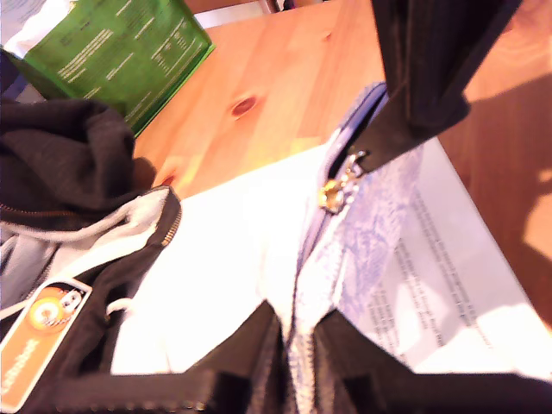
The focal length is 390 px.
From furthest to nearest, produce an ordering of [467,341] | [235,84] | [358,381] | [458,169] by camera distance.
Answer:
[235,84], [458,169], [467,341], [358,381]

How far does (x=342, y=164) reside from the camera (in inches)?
4.71

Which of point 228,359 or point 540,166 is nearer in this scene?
point 228,359

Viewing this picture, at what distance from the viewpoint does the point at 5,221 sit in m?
0.318

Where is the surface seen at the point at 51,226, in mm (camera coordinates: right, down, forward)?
(-198, 13, 338)

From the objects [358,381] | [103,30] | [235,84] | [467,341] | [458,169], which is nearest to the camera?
[358,381]

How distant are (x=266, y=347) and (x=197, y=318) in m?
0.200

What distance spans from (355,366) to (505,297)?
0.558 feet

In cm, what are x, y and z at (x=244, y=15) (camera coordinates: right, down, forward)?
(-5.2, -27.4, 54.9)

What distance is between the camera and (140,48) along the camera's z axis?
0.407 meters

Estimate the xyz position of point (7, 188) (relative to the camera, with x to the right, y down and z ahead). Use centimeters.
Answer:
(-22.6, -1.9, 32.3)

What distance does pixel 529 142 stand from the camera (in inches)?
10.12

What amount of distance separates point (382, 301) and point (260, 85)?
263 millimetres

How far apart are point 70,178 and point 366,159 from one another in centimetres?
29.4

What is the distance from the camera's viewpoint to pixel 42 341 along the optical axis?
304 millimetres

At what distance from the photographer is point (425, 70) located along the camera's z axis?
0.106m

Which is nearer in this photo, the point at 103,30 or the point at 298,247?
the point at 298,247

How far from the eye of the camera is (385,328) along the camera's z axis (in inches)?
8.92

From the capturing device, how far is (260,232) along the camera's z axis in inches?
11.79

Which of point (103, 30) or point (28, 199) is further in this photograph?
point (103, 30)

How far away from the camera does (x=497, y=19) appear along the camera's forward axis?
104 millimetres

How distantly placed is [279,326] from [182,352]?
188 mm

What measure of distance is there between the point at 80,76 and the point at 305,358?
0.371 m
